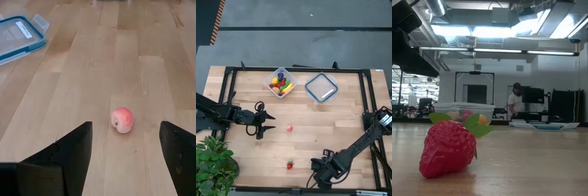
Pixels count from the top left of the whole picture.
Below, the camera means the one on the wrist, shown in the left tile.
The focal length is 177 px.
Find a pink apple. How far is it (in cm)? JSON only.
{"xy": [122, 120], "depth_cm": 22.0}
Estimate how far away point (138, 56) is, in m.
0.342
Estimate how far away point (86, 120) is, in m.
0.246
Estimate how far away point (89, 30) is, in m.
0.412
